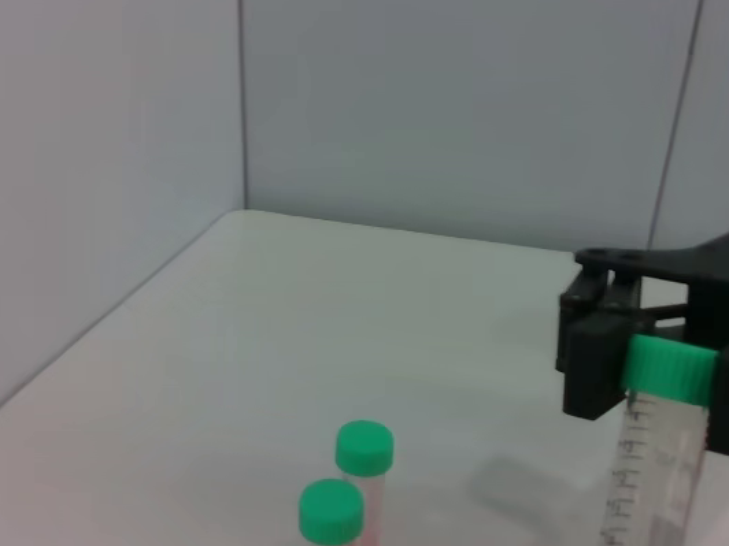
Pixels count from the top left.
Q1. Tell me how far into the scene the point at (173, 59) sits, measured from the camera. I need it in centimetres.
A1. Approx. 61.3 cm

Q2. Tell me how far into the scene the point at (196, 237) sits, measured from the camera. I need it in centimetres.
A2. Approx. 70.8 cm

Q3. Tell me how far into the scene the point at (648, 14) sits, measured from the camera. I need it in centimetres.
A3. Approx. 65.1 cm

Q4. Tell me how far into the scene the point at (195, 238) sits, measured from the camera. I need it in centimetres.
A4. Approx. 70.6 cm

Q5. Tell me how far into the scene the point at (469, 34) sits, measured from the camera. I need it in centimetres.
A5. Approx. 68.4 cm

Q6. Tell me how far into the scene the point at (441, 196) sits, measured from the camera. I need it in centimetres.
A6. Approx. 74.8 cm

